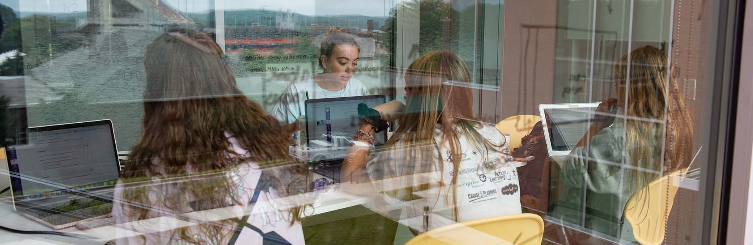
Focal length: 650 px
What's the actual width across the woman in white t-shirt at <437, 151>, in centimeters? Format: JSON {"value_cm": 53.4}
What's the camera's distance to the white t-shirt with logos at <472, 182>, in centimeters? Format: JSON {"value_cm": 221.7}
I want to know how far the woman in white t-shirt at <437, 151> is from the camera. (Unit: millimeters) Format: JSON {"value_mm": 2251}
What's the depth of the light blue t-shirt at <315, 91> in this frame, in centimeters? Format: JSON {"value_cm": 325.0}
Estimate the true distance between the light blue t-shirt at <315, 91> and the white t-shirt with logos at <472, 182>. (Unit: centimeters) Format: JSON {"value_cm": 126.3}
